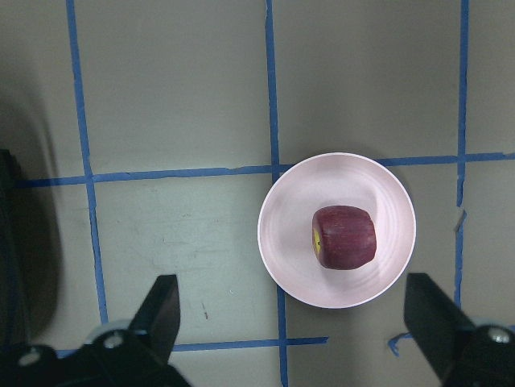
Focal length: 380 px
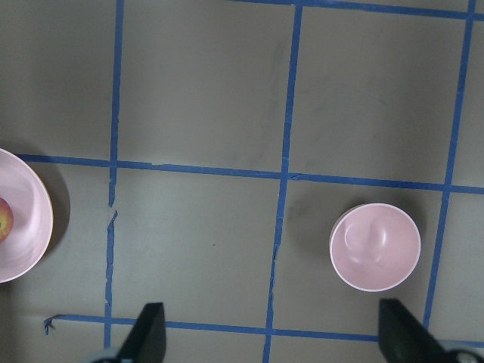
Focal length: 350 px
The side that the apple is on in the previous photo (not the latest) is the right.
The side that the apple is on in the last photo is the left.
